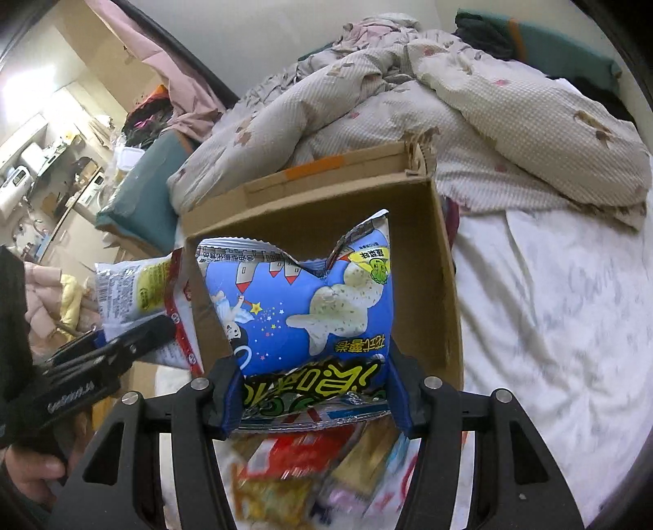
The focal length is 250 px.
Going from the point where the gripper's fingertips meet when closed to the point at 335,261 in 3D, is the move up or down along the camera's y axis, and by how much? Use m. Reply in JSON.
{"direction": "up", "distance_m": 0.040}

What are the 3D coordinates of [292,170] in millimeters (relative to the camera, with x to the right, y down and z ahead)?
(-39, -165, 387)

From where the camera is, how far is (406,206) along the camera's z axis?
236 mm

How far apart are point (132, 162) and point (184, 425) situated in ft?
2.870

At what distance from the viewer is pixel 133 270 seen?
13.4cm

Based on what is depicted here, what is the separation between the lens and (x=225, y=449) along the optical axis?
0.272m

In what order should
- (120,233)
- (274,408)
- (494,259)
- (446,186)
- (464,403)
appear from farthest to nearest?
1. (120,233)
2. (446,186)
3. (494,259)
4. (274,408)
5. (464,403)

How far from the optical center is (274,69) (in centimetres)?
109.1

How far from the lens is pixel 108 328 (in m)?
0.128

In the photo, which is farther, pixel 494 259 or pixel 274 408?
pixel 494 259

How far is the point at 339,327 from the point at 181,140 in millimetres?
937

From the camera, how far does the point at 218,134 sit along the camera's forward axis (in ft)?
1.776

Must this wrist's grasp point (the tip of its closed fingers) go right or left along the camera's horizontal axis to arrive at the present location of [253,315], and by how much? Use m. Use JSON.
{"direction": "left", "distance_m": 0.023}

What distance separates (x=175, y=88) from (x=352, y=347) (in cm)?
107.4

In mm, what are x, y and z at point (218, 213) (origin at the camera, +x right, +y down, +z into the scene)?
(-144, -85, 346)

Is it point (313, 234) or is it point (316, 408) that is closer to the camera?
point (316, 408)

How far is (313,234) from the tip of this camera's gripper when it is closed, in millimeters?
187

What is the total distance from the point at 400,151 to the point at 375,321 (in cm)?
33.4

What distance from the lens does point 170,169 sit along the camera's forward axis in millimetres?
641

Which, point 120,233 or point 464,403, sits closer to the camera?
point 464,403

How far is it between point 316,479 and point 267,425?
18.8cm

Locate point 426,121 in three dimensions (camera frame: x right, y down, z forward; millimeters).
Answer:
(195, -267, 359)

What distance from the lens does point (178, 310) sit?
0.518 ft

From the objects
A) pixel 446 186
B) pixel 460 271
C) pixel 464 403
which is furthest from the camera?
pixel 446 186

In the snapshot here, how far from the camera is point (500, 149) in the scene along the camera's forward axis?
27.9cm

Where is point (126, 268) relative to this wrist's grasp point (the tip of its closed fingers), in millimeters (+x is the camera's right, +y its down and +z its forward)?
(-130, -39, 6)

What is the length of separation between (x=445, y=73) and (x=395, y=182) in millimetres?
380
